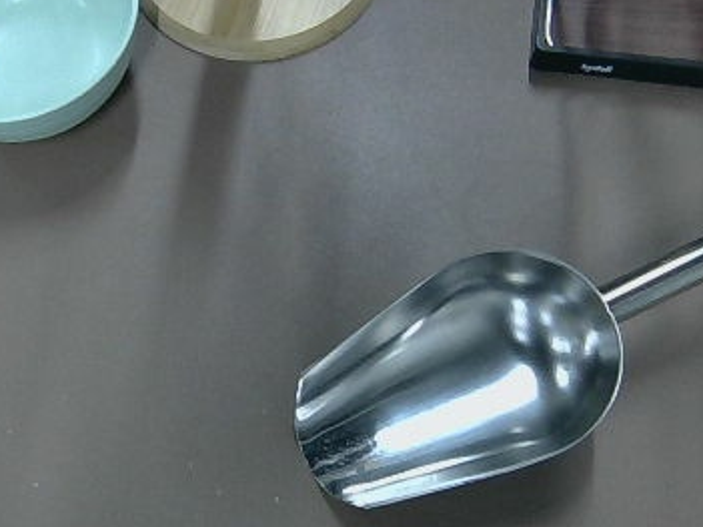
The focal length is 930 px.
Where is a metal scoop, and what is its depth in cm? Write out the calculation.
Location: (485, 371)
Edges: (528, 253), (582, 437)
Apparent size = √((582 - 528)² + (437 - 253)²) = 192 px
True size ≈ 8.4 cm
Depth = focal length · true size / apparent size = 930 · 8.4 / 192 = 40.7 cm
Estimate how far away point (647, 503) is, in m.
0.415
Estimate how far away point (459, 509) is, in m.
0.420
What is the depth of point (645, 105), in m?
0.480
